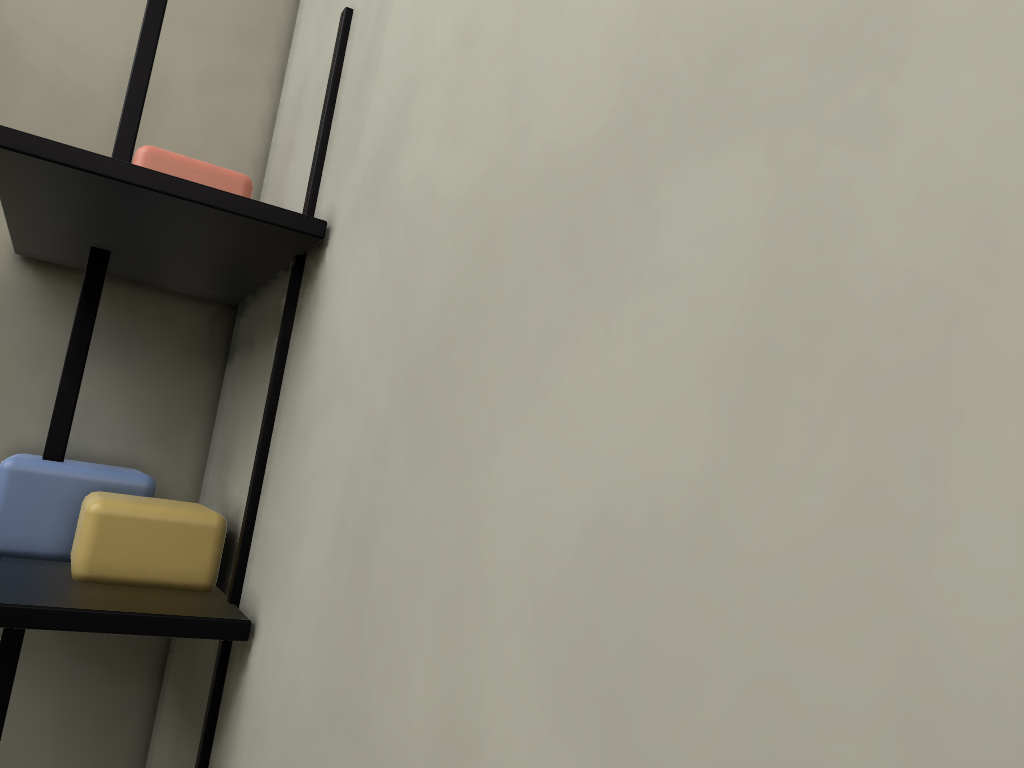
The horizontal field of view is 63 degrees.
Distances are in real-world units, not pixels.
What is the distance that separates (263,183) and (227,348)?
0.400 m

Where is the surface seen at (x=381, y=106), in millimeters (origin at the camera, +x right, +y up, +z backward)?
(-180, 383, -1153)

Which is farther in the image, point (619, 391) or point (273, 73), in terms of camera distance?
point (273, 73)

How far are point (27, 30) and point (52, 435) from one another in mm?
894

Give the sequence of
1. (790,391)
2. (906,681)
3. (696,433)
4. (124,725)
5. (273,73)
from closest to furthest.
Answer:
(906,681)
(790,391)
(696,433)
(124,725)
(273,73)

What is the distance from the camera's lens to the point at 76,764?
1.727 m

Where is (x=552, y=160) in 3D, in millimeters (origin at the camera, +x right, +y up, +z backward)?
(32, 176, -657)

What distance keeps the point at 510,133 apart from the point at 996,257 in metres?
0.497

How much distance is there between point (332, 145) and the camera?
1.382 meters

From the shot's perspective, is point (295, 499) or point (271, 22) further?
point (271, 22)

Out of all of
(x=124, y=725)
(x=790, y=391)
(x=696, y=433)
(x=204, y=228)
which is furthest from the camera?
(x=124, y=725)

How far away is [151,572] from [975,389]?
1.302 m

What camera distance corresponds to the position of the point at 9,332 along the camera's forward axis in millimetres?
1711

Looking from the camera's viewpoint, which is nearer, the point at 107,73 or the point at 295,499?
the point at 295,499

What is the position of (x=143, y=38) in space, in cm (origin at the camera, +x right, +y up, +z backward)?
(-71.1, 66.7, -161.2)

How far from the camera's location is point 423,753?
2.129 ft

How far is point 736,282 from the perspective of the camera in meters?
0.439

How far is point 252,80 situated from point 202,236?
78.1cm

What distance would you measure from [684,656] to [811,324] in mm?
175

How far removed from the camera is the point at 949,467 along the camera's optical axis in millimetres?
314

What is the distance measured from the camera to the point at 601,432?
52.2 cm

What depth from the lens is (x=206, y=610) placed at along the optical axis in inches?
47.91

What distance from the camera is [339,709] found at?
32.65 inches
